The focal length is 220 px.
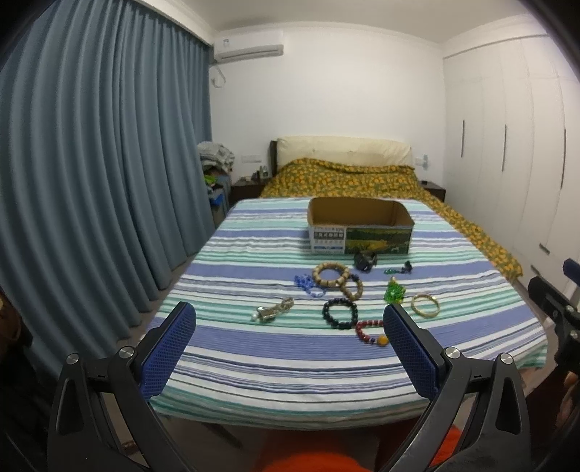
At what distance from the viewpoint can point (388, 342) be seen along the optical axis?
31.8cm

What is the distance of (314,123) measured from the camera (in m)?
2.386

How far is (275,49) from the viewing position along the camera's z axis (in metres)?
1.879

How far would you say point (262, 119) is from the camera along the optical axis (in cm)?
240.8

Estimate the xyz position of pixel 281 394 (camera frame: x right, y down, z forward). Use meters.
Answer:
(-0.009, 0.210, 0.255)

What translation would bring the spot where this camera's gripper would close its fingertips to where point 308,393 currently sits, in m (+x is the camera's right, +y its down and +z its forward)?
(0.027, 0.174, 0.125)

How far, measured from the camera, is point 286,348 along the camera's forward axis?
0.330 m

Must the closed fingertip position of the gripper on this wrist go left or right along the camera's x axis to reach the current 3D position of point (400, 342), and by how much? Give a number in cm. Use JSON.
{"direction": "right", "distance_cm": 5.1}

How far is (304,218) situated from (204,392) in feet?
2.118

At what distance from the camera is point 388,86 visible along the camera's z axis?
2.073 metres

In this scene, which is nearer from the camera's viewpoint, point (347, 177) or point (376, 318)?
point (376, 318)

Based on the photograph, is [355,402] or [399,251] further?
[399,251]

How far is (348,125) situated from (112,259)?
2.662 metres

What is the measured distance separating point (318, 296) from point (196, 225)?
1835 millimetres

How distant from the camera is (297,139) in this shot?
2.395 meters

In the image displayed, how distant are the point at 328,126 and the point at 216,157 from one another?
4.401 ft

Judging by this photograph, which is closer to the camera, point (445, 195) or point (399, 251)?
point (399, 251)

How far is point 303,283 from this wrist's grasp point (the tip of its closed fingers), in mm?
347

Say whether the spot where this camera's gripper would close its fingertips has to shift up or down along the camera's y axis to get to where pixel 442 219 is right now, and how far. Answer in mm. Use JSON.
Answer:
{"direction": "up", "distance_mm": 119}

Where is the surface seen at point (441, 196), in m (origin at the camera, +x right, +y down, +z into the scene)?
(1.938, -0.559, 2.317)

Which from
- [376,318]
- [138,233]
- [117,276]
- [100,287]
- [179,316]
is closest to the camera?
[179,316]

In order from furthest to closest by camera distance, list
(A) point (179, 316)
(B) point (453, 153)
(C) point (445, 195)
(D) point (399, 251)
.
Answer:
(C) point (445, 195)
(B) point (453, 153)
(D) point (399, 251)
(A) point (179, 316)

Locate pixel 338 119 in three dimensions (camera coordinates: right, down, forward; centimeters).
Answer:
(58.7, -143.7, 233.4)

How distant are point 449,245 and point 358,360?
1.665 feet

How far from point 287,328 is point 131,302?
1394 mm

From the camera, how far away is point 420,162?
2467 millimetres

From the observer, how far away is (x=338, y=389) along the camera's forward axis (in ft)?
0.837
